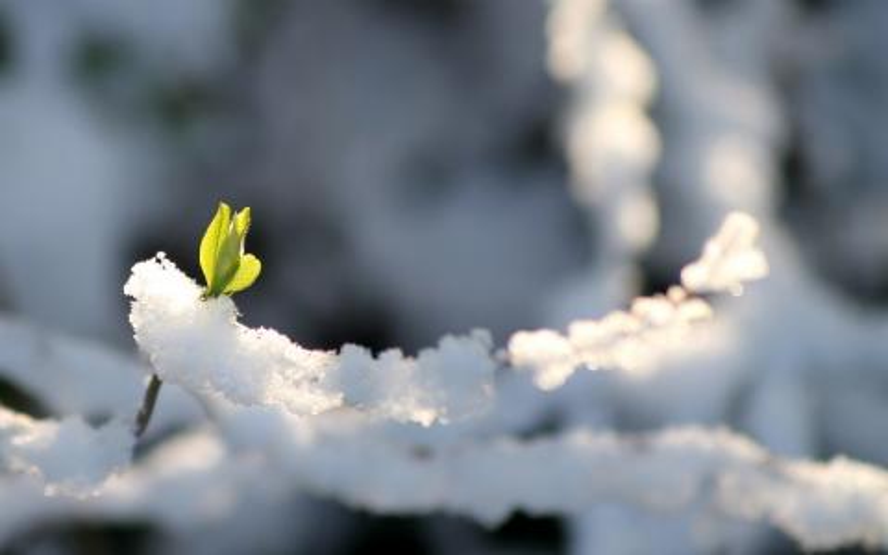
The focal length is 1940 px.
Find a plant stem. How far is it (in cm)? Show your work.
Location: (147, 406)
Opposite edges: (135, 437), (156, 374)
Size in pixels = sqrt((156 - 135)^2 + (437 - 374)^2) = 66 px
Real size ≈ 1.4 cm
Depth = focal length * real size / size in pixels = 1940 * 1.4 / 66 = 41.2 cm
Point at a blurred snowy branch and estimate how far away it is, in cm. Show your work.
Location: (646, 313)
Opposite edges: (535, 376), (761, 252)
Size in pixels = sqrt((761 - 535)^2 + (376 - 252)^2) = 258 px
Real size ≈ 5.4 cm
Depth = focal length * real size / size in pixels = 1940 * 5.4 / 258 = 40.6 cm
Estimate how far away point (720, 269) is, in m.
0.40
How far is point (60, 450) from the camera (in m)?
0.44
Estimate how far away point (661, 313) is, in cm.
40.2
